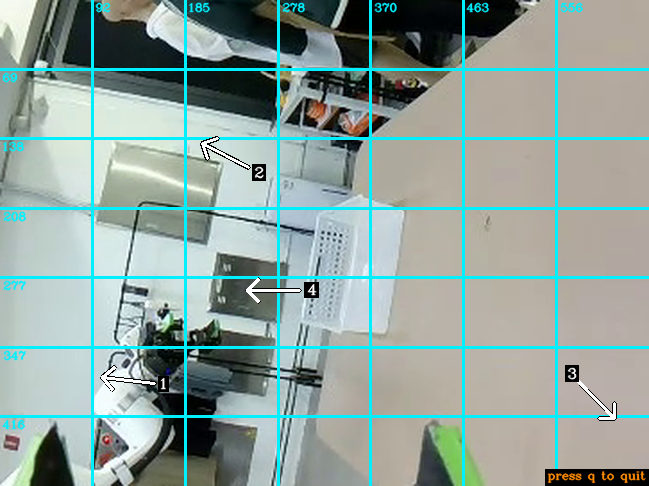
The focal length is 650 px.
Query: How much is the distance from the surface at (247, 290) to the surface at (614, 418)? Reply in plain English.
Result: It comes to 389 centimeters.
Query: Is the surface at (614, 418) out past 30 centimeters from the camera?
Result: Yes.
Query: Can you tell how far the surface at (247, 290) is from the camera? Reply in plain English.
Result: 427 centimeters, roughly.
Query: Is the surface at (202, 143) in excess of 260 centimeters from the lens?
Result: Yes.
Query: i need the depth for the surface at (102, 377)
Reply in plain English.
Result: 396 centimeters.
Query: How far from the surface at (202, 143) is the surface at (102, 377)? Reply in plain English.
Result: Straight line: 171 centimeters.
